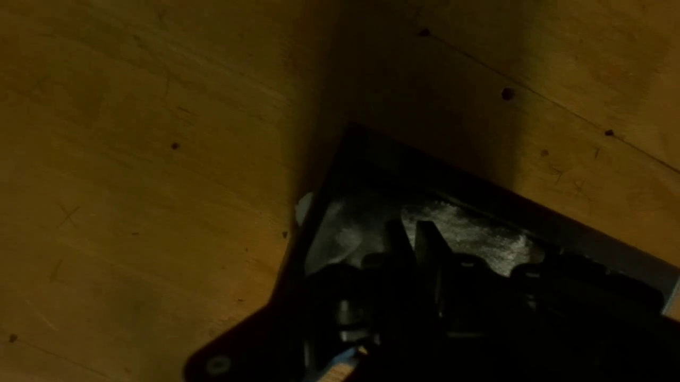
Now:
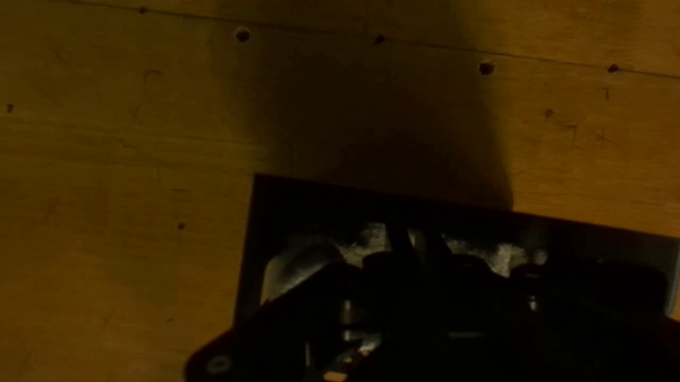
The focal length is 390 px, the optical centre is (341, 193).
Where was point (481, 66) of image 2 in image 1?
[504, 90]
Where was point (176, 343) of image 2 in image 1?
[135, 256]
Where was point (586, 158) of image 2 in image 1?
[560, 202]
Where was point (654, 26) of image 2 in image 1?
[653, 109]
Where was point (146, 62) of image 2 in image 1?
out of view
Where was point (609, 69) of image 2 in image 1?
[605, 132]
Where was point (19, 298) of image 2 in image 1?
out of view
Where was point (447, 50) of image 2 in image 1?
[480, 65]
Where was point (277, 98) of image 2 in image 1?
[310, 53]
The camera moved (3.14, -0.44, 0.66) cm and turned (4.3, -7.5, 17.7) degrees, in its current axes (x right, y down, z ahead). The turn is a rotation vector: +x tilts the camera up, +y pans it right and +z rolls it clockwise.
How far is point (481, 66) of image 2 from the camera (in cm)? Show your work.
Same point in image 1: (504, 90)
Lens distortion: small
Corrected for the turn = (504, 90) rotated by (-4.3, 7.5, -17.7) degrees = (525, 61)
Shift in x = 525 - 481 = 44 px
Pixels from centre = 525 - 341 = 184 px
Depth = (focal length * move right - pixels from centre * move ahead) / shift = (390 * 3.14 - 184 * 0.66) / 44 = (1224.6 - 121.44) / 44 = 1103.16 / 44 = 25.1 cm
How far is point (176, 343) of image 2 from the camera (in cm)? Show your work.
Same point in image 1: (135, 256)
Lens distortion: small
Corrected for the turn = (135, 256) rotated by (-4.3, 7.5, -17.7) degrees = (224, 332)
Shift in x = 224 - 176 = 48 px
Pixels from centre = 224 - 341 = -117 px
Depth = (focal length * move right - pixels from centre * move ahead) / shift = (390 * 3.14 - (-117) * 0.66) / 48 = (1224.6 - (-77.22)) / 48 = 1301.82 / 48 = 27.1 cm
